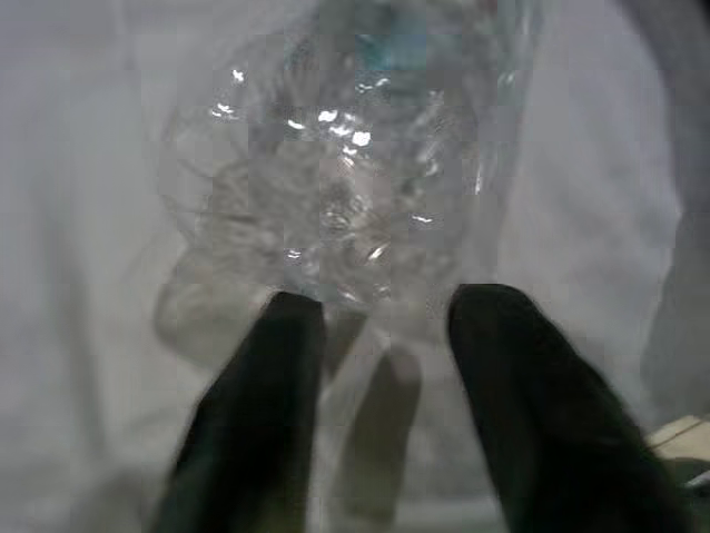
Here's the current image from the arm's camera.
* **the point at (287, 342) distance from lens (m):** 0.073
* **distance camera to the point at (617, 195) (m):** 0.142
* **which nearer the point at (555, 359) vs the point at (376, 195):** point at (555, 359)
* **the point at (87, 213) z distance from camera (m):** 0.128
* **the point at (561, 219) camera depth (m):** 0.136
